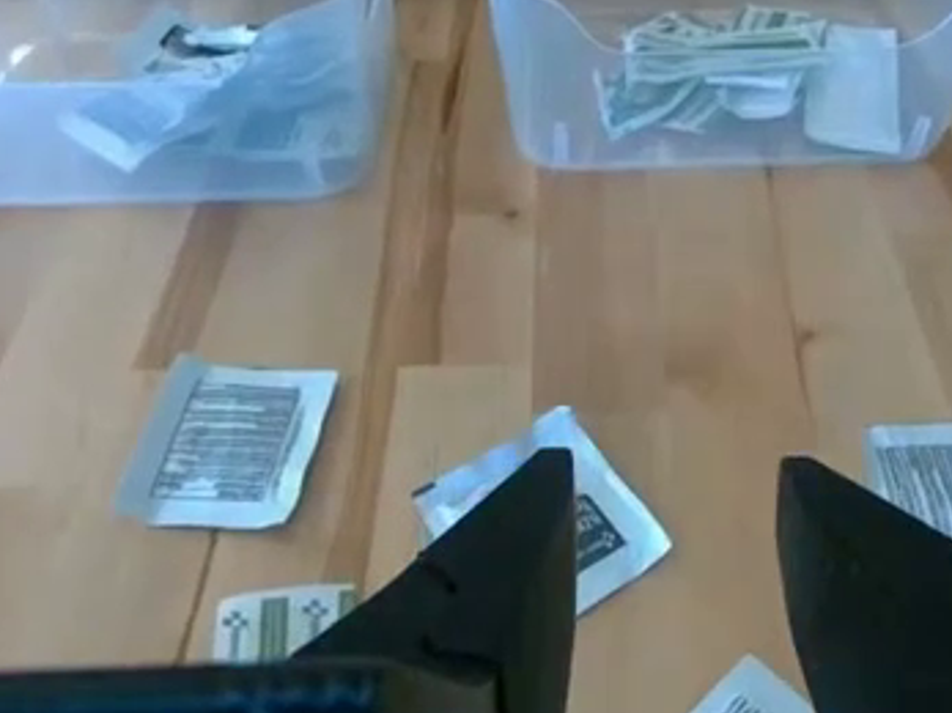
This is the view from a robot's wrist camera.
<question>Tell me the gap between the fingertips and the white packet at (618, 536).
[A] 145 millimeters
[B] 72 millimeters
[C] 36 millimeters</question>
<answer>[A]</answer>
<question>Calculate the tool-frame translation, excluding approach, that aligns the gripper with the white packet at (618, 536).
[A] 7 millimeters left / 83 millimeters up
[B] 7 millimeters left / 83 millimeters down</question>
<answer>[B]</answer>
